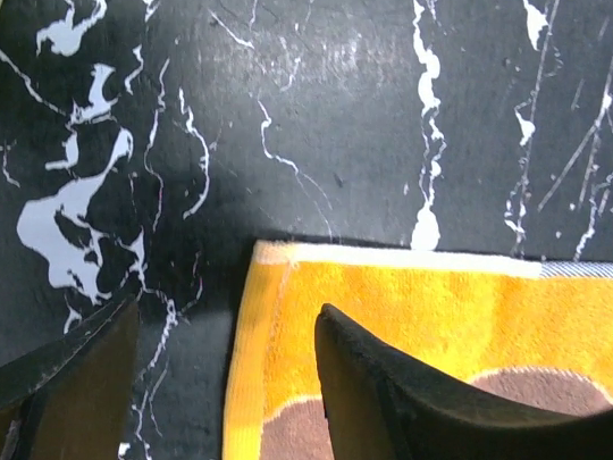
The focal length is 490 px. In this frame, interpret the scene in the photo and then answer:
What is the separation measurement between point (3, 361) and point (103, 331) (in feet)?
0.244

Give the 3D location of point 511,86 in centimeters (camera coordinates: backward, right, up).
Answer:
(-18.0, 6.8, 4.8)

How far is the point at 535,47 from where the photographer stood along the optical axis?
0.178 meters

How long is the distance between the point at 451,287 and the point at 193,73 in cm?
12.2

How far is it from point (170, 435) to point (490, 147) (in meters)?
0.159

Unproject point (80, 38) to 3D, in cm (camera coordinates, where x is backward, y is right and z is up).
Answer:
(-13.5, -6.5, 5.6)

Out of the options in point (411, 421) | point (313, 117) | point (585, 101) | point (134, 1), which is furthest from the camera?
point (585, 101)

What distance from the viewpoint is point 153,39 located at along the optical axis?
5.56 inches

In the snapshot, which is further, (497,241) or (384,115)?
(497,241)

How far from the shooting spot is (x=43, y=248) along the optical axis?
148mm

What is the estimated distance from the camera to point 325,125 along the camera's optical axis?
164mm

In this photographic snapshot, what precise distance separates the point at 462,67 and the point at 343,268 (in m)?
0.077

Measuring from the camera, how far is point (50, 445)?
0.247 feet

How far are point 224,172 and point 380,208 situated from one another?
0.057m

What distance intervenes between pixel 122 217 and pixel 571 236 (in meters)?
0.169

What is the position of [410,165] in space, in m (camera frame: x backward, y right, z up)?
(-0.177, 0.035, 0.022)

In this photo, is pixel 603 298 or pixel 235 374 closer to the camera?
pixel 235 374

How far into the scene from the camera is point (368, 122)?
0.551 feet

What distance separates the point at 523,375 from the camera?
0.719ft

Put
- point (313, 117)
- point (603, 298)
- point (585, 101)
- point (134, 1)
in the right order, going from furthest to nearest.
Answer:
point (603, 298) > point (585, 101) > point (313, 117) > point (134, 1)

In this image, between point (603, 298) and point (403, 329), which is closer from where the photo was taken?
point (403, 329)

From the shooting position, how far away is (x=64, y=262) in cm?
15.1

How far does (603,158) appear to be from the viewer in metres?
0.199
